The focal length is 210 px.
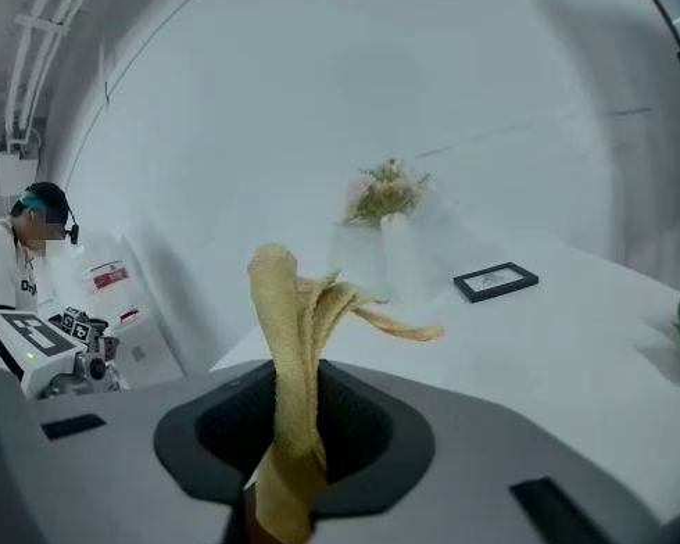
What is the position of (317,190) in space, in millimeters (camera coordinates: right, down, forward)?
(-57, -214, 525)

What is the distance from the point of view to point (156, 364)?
0.764m

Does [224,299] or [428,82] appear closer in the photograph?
[428,82]

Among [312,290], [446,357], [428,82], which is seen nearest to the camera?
[312,290]

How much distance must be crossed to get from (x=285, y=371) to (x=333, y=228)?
48.4cm

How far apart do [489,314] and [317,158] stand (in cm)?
51.6

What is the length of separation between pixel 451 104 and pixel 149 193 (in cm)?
112.1

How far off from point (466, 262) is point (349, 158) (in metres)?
0.396

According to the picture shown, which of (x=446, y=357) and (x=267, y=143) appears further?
(x=267, y=143)

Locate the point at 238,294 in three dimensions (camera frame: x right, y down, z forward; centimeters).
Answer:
(-35.4, 8.5, 67.5)

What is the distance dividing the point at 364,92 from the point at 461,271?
0.513 metres

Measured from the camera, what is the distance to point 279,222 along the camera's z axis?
57.0 cm

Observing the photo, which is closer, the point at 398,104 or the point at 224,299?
the point at 398,104

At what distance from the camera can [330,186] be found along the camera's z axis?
0.515 meters

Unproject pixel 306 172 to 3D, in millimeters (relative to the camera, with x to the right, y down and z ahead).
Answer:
(-85, -264, 514)

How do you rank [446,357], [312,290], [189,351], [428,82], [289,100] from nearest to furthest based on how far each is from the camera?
[312,290], [446,357], [428,82], [289,100], [189,351]

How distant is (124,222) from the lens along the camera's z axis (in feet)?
2.358

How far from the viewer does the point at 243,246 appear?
24.21 inches

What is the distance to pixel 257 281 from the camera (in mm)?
106

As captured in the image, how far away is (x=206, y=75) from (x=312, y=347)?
901 millimetres

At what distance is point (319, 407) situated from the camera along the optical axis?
9.4 centimetres

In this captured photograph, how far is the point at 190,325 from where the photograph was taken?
791mm

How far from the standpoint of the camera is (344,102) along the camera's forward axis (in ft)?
1.443
